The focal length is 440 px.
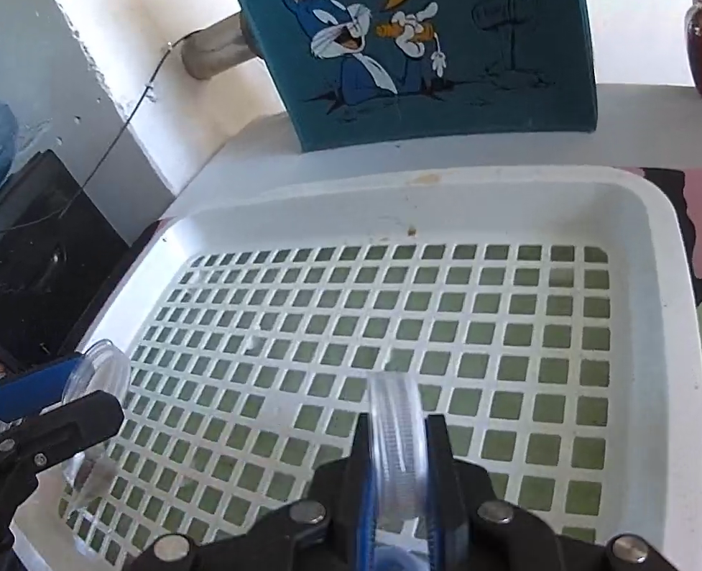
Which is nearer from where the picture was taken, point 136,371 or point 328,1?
point 136,371

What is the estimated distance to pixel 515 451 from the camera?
0.433 ft

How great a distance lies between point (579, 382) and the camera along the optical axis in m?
0.14

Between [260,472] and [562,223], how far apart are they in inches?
6.77

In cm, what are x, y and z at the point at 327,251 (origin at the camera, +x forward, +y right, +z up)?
(24.6, -1.3, 1.9)

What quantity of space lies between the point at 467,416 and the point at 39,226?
0.47 metres

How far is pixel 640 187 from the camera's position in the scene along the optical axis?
0.522 ft

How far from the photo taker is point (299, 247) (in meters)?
0.26

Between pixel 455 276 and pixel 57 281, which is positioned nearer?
pixel 455 276

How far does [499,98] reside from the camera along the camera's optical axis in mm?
288

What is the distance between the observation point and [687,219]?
0.17 m

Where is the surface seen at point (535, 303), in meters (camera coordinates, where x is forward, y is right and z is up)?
(0.170, 0.076, -0.007)

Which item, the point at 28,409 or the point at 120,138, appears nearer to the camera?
the point at 28,409

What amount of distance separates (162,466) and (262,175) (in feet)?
0.89

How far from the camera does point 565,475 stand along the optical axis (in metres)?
0.12

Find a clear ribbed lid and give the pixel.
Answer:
(400,441)

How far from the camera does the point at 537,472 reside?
124 mm

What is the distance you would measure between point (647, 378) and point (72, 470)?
0.25 metres
